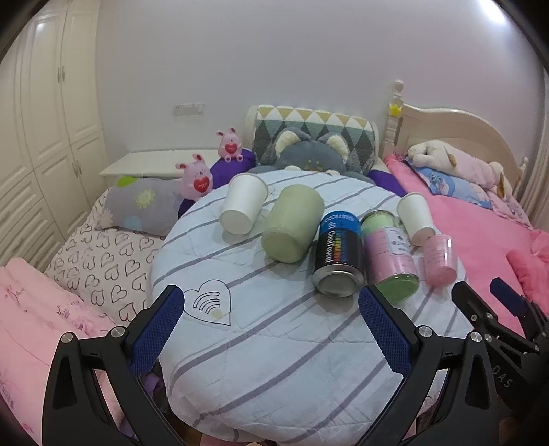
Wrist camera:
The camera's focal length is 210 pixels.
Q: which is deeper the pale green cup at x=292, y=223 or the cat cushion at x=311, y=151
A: The cat cushion lies farther out.
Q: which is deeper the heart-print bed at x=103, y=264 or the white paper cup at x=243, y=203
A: The heart-print bed lies farther out.
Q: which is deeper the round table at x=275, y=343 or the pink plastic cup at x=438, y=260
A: The pink plastic cup lies farther out.
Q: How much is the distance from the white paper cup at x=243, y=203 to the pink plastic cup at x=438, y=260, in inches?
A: 12.1 inches
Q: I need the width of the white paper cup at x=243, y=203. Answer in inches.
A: Maybe 2.3 inches.
